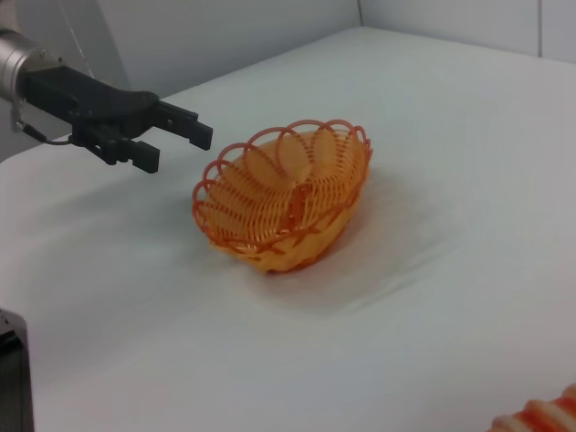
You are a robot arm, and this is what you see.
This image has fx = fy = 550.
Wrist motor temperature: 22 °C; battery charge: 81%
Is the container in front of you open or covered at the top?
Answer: It is open at the top, with no lid or cover on it.
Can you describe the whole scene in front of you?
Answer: An orange woven basket with a looped, darker orange rim sits on a plain white surface. A dark two-pronged gripper reaches in from the left, and another dark object is cut off at the lower left edge. Part of a ridged orange and cream object shows in the bottom right corner.
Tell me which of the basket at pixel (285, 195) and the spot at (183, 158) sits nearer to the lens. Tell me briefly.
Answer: The closer one is the basket at pixel (285, 195).
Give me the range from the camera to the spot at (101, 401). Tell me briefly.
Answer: Roughly 0.326 metres from the viewpoint.
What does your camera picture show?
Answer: It shows an orange woven basket on a white surface, with a dark gripper at the left and part of a ridged orange object at the bottom right.
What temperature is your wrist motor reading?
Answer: 22 °C
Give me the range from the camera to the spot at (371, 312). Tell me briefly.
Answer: Somewhere near 0.332 metres.
